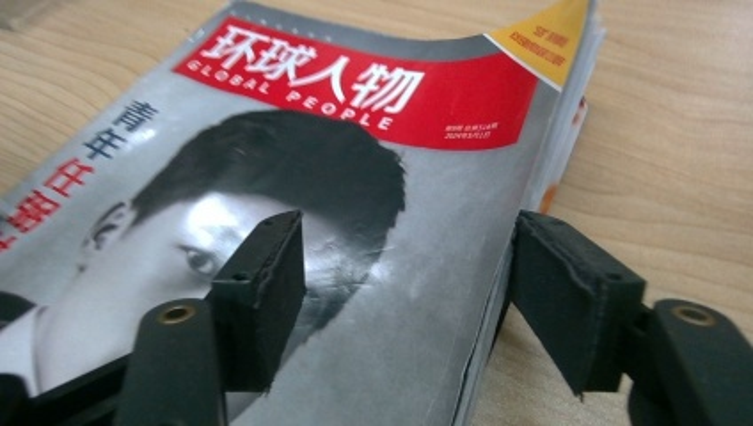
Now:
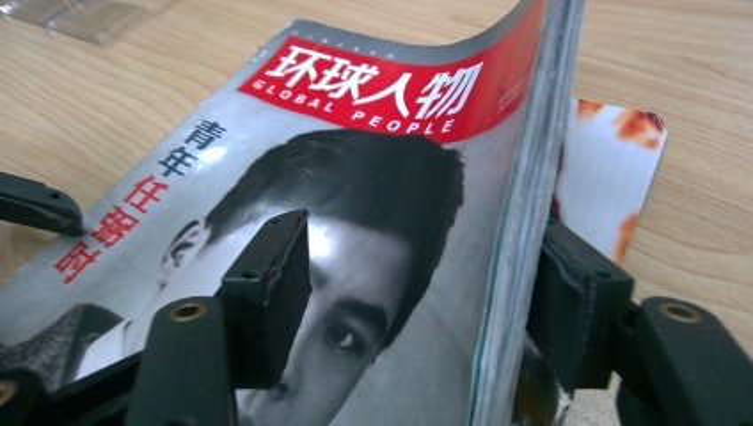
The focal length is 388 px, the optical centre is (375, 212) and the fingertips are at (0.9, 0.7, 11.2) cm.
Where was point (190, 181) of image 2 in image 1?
[118, 164]
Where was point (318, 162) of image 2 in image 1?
[251, 142]
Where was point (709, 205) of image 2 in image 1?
[605, 155]
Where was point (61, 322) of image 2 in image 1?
out of view
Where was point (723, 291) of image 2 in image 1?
[614, 228]
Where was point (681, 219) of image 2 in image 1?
[581, 168]
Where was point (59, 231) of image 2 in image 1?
out of view
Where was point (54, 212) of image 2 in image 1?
out of view
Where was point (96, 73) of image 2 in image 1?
[9, 59]
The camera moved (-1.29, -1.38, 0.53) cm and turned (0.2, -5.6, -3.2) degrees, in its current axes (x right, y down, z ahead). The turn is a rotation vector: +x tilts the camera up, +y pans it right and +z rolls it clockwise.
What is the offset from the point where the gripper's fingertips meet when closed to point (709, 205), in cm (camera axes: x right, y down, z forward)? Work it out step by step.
In image 1: (605, 155)
Lens distortion: small
With the camera's turn undone = (605, 155) rotated by (-0.2, 5.6, 3.2) degrees = (663, 167)
Disparity in x = 663 - 709 = -46 px
Pixels from centre = 663 - 375 = 288 px
Depth = (focal length * move right - pixels from centre * move ahead) / disparity = (388 * (-1.29) - 288 * 0.53) / (-46) = (-500.52 - 152.64) / (-46) = -653.16 / (-46) = 14.2 cm
Right of the camera ~ 12.4 cm
Down from the camera ~ -0.3 cm
From the fingertips = (right, down, depth) - fingertips = (12.4, -0.3, 14.2) - (0.9, 0.7, 11.2) = (11.5, -1.0, 3.0) cm
Between the fingers? no
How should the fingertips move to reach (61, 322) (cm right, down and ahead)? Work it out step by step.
In image 1: out of view, so can't triangulate
Depth ~ 14.8 cm
Right of the camera ~ -12.2 cm
Down from the camera ~ 4.2 cm
From the fingertips = (right, down, depth) - fingertips = (-12.2, 4.2, 14.8) - (0.9, 0.7, 11.2) = (-13.1, 3.5, 3.6) cm
Between the fingers? no
